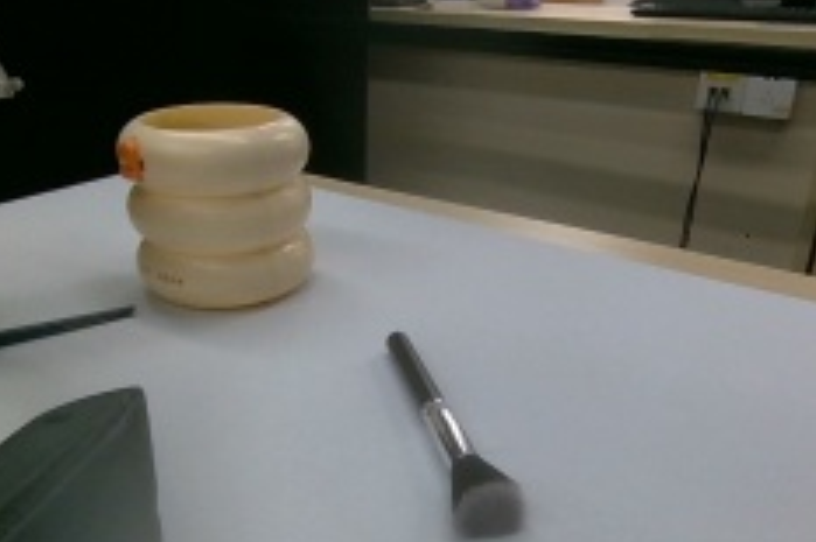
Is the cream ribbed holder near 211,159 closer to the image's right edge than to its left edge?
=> no
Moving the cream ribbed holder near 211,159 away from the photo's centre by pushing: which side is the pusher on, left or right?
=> right
